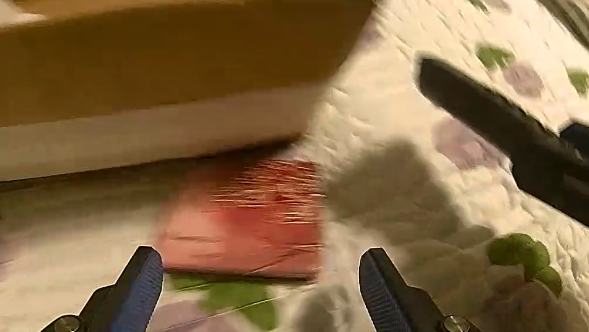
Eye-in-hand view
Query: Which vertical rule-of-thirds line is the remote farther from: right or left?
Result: left
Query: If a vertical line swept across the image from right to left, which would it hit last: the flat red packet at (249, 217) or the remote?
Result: the flat red packet
